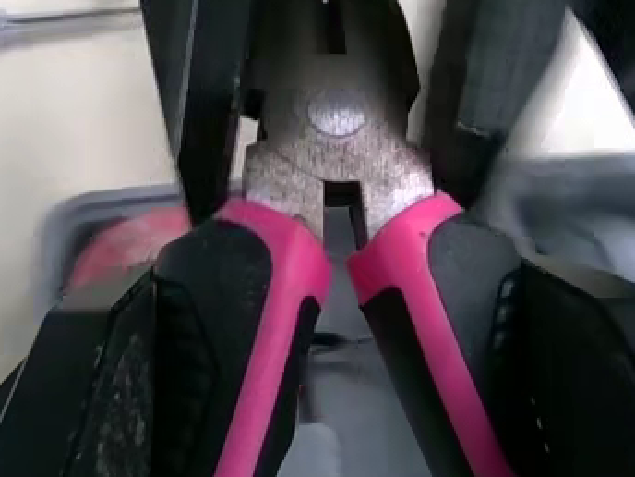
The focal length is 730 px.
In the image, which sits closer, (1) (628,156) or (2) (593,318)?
(2) (593,318)

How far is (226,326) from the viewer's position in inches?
3.19

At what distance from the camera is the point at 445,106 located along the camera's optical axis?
0.328 feet

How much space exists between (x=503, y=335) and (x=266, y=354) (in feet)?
0.086

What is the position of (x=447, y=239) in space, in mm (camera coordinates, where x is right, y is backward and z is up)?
(16, -91, 0)

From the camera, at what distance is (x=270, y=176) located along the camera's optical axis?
0.329 feet

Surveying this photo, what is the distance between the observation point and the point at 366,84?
108mm

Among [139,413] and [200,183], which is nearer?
[139,413]

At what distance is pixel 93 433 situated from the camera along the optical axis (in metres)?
0.062

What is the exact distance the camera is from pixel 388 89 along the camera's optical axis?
4.25 inches

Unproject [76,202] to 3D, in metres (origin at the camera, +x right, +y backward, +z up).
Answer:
(-0.068, -0.201, 0.010)

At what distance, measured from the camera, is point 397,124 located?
10.5cm

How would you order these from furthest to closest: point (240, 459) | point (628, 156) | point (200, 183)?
point (628, 156) > point (200, 183) > point (240, 459)

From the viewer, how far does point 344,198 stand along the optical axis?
10.5 cm

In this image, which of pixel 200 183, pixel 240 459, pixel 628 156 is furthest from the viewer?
pixel 628 156

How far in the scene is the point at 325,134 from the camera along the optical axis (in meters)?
0.103

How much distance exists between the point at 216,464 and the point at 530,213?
168 mm

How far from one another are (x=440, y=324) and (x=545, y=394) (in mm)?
13

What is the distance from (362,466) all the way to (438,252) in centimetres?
10.4

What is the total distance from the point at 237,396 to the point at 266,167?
3.7 centimetres

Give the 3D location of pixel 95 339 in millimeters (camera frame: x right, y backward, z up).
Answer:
(-21, -69, -10)

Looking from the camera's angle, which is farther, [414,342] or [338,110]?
[338,110]
